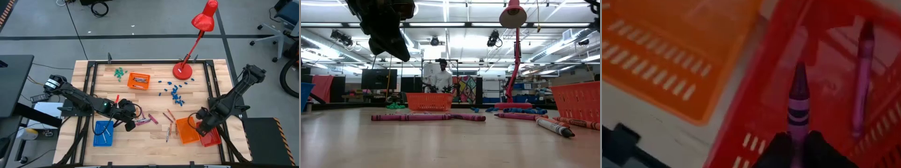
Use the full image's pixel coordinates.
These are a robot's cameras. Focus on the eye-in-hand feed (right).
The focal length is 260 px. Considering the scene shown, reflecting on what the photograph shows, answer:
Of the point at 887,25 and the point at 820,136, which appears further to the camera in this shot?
the point at 887,25

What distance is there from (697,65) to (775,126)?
0.081 m

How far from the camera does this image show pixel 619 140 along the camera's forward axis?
0.269m

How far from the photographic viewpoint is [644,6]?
0.637 feet

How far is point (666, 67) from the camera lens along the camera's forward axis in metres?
0.184

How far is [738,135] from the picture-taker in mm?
212

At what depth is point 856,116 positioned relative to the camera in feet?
0.623

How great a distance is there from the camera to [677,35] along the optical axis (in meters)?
0.199

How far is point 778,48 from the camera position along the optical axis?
18.0 centimetres

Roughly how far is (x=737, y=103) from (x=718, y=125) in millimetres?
94

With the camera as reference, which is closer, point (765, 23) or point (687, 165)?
point (765, 23)

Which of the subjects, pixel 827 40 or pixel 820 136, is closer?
pixel 820 136

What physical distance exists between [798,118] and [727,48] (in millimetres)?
111

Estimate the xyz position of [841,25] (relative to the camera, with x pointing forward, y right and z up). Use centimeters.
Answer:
(16.6, 5.8, 3.8)

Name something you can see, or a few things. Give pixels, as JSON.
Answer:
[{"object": "thin purple crayon", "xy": [795, 118]}]

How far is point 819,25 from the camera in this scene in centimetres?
17.0

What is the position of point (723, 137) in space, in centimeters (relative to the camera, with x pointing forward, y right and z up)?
(16.9, -1.8, -3.5)

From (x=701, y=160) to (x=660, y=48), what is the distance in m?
0.127
